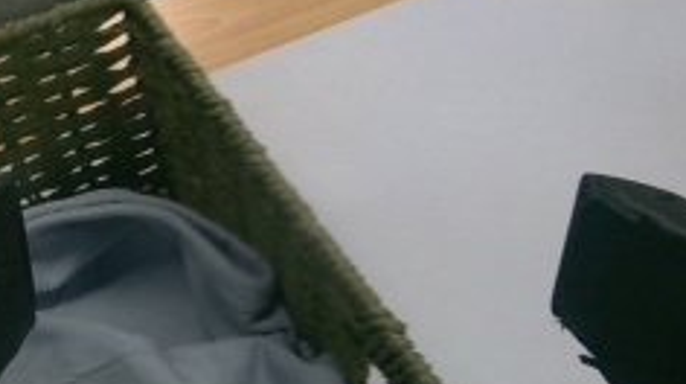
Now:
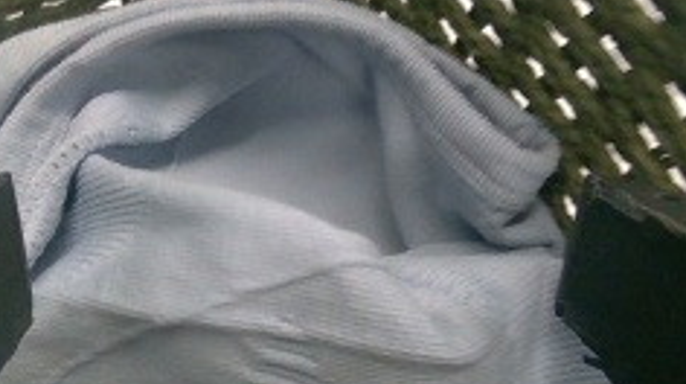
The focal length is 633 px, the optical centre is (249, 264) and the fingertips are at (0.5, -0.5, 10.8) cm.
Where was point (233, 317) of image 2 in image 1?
out of view
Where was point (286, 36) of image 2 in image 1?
[123, 219]
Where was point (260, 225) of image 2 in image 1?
[87, 335]
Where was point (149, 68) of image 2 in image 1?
[41, 245]
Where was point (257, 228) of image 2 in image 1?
[85, 337]
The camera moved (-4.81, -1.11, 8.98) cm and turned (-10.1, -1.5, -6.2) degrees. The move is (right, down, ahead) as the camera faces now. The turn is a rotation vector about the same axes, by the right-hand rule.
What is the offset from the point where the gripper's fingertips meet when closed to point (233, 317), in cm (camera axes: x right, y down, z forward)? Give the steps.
Same point in image 1: out of view, so can't triangulate
Estimated depth: about 11.5 cm
Right of the camera = (x - centre x) * depth / focal length = (233 - 249) * 11.5 / 633 = -0.3 cm
Down from the camera = (y - centre y) * depth / focal length = (317 - 264) * 11.5 / 633 = 1.0 cm
Offset = (right, down, depth) - fingertips = (-0.3, 1.0, 11.5) - (0.5, -0.5, 10.8) = (-0.8, 1.5, 0.7) cm
Would closing now pinch that exact spot? maybe
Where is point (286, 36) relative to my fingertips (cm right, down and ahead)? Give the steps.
Same point in image 1: (123, 219)
Lens distortion: small
Without the rotation = (123, 219) rotated by (10.1, 1.5, 6.2) degrees = (148, 92)
Shift in x = 148 - 286 = -138 px
Pixels from centre = 148 - 249 = -101 px
Depth = (focal length * move right - pixels from centre * move ahead) / shift = (633 * (-4.81) - (-101) * 8.98) / (-138) = (-3044.73 - (-906.98)) / (-138) = -2137.75 / (-138) = 15.5 cm
Right of the camera = (x - centre x) * depth / focal length = (286 - 249) * 15.5 / 633 = 0.9 cm
Down from the camera = (y - centre y) * depth / focal length = (36 - 264) * 15.5 / 633 = -5.6 cm
Offset = (right, down, depth) - fingertips = (0.9, -5.6, 15.5) - (0.5, -0.5, 10.8) = (0.4, -5.1, 4.7) cm
Would closing now pinch that exact spot? no
